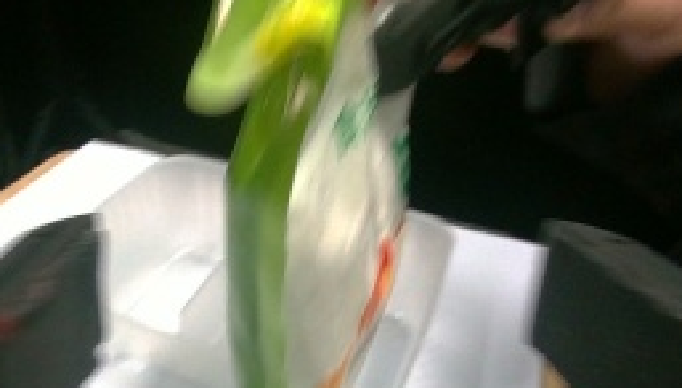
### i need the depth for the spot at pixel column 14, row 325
About 6.2 centimetres

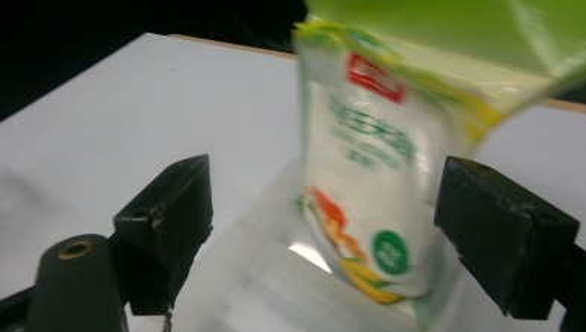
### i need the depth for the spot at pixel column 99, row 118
About 47.8 centimetres

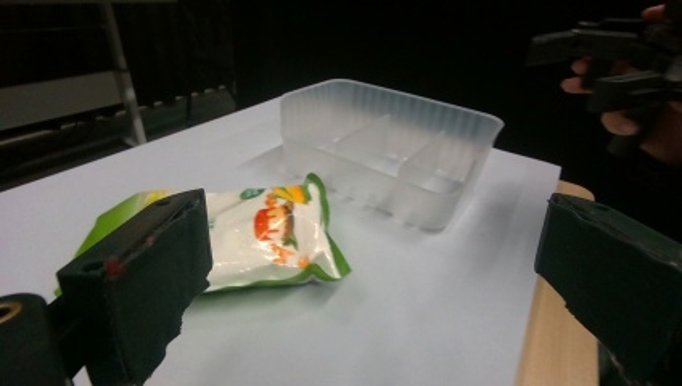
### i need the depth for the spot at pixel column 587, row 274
About 7.5 centimetres

